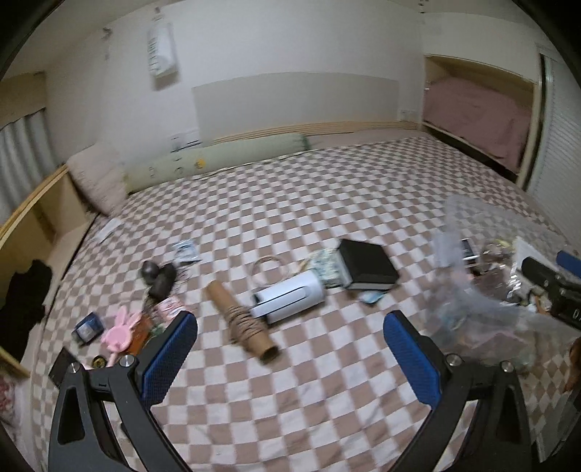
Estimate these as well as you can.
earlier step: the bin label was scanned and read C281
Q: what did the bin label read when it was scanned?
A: C281
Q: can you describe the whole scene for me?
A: a gripper with blue pads on its fingers is over a bed covered in a checkered, patterned sheet. a black box, a white cylinder-like item, a brown rod-shaped item and a pile of small colorful things lie on the sheet, with a clear bin of stuff on the right. a long pale green cushion runs along the back near a white wall.
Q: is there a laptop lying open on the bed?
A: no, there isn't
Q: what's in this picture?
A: a bed with a patterned sheet that has assorted small items scattered on it and a clear plastic bin at the right, with the gripper's fingers at the bottom.
Q: Let me know whether the green bolster near <218, 160> is farther from the camera than 0.4 m.
A: Yep.
Q: Which is further into the scene, the black box near <366, 268> or the spot at <403, 163>?
A: spot at <403, 163>
Q: distance from camera to the spot at <341, 377>? (in m)
A: 0.31
